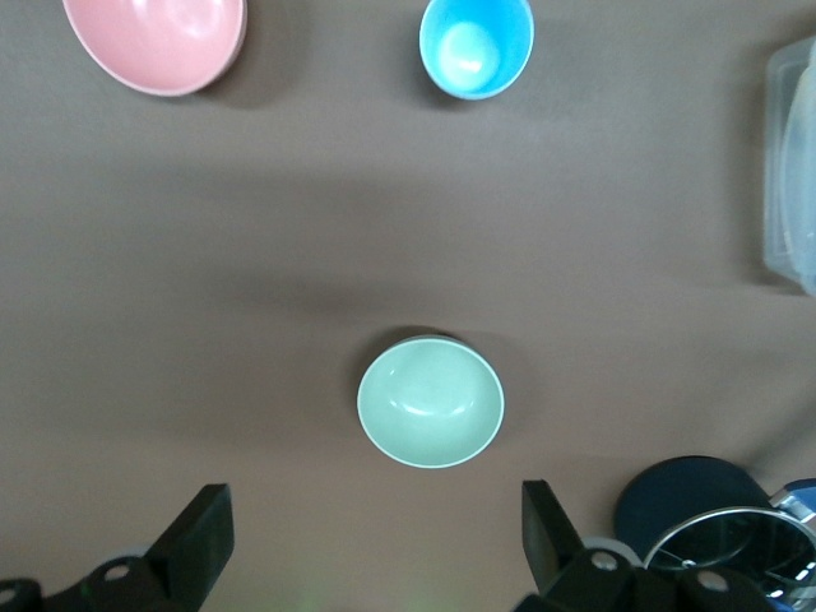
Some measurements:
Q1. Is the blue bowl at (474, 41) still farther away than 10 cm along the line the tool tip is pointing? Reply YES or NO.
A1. YES

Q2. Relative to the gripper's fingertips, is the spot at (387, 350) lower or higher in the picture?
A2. higher

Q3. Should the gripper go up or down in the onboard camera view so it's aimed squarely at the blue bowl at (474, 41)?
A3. up

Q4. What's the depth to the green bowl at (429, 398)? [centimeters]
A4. 50.5

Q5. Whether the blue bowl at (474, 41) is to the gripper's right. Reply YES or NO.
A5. YES

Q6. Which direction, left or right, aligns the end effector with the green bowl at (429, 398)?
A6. right

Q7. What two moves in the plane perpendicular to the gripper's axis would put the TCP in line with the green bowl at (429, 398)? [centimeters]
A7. right by 3.2, down by 7.2

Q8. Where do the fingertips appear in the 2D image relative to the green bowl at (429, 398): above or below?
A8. below

